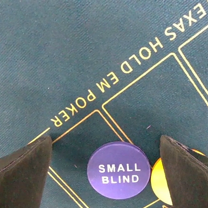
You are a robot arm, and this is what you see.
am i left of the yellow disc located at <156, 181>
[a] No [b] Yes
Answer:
b
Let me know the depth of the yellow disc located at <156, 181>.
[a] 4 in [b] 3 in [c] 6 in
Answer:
c
